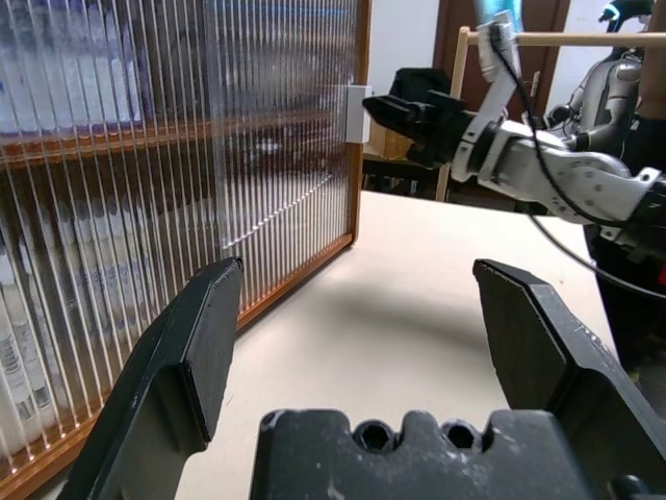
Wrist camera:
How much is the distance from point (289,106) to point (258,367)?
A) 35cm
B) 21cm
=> B
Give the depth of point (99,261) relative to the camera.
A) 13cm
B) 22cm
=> B
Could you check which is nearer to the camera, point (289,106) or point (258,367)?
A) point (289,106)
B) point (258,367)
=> B
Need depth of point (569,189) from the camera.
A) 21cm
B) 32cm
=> B
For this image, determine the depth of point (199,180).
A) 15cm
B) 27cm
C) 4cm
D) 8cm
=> B
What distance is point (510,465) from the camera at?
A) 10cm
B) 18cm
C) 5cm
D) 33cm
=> C
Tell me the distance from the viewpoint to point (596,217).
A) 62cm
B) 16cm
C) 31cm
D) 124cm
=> C
